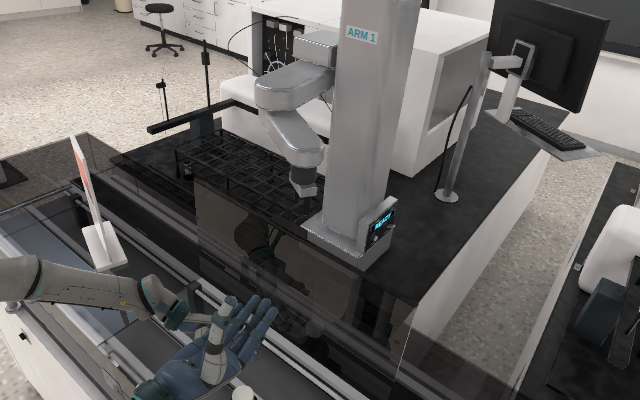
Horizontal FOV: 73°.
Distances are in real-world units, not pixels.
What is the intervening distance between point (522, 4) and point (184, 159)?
138.1 centimetres

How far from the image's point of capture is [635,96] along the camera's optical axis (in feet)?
12.306

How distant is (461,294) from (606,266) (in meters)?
0.865

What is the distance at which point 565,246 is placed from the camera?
9.345 ft

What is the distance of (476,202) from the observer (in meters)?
1.812

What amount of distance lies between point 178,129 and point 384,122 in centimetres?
304.3

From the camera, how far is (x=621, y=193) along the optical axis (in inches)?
77.16

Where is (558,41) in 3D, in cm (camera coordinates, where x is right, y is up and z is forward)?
(77.7, 51.6, 141.6)

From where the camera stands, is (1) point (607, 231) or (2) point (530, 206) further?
(2) point (530, 206)

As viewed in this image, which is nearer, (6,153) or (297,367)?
(297,367)

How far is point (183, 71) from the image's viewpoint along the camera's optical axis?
5.027 m

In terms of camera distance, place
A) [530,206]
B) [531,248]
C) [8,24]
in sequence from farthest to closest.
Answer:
[8,24], [530,206], [531,248]

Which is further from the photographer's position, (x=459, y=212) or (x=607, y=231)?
(x=459, y=212)

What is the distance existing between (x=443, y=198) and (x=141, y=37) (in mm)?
5629

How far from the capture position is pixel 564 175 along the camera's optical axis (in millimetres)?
3642

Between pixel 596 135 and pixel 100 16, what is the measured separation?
696.5 cm

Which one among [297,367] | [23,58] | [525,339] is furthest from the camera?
[23,58]

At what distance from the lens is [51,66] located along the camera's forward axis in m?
4.850

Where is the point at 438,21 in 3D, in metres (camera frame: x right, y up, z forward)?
(0.561, 0.845, 2.059)

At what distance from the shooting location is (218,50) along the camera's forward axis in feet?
18.726

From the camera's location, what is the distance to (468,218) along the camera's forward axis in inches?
67.44

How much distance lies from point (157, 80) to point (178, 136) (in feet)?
9.914

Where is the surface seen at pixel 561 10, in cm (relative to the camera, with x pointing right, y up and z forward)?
(77.6, 60.9, 139.7)
